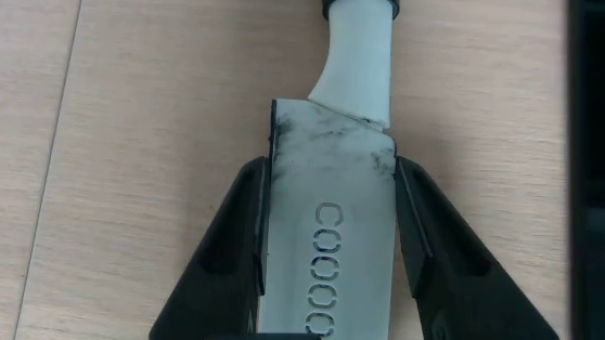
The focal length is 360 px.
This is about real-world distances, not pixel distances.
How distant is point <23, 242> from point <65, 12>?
~9.3 centimetres

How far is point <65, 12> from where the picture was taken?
~14.6 centimetres

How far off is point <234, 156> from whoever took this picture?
~13.2 centimetres

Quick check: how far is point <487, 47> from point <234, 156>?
~10.8 centimetres

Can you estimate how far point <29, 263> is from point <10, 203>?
~2.4 centimetres

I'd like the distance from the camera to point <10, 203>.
~13.1 centimetres

